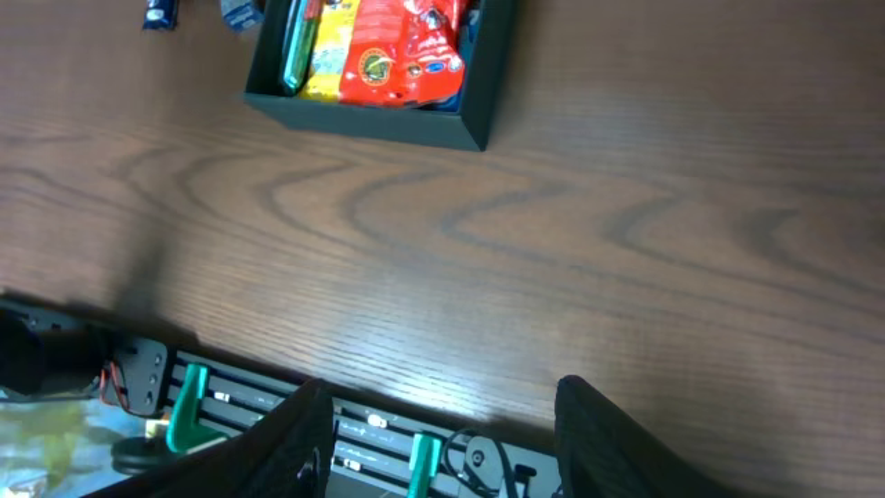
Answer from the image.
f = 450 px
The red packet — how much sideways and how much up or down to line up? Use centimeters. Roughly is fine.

Left 3 cm, up 5 cm

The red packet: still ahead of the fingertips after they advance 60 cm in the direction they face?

No

